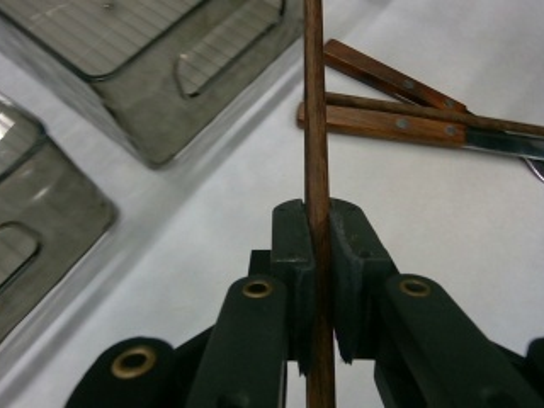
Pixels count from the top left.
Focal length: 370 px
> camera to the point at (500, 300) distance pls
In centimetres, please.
18.0 centimetres
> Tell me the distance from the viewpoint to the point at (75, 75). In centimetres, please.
15.3 centimetres
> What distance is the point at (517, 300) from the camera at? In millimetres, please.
180 millimetres
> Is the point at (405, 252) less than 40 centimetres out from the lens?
Yes
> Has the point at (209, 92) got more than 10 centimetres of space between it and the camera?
Yes
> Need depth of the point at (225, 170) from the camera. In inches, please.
8.5 inches
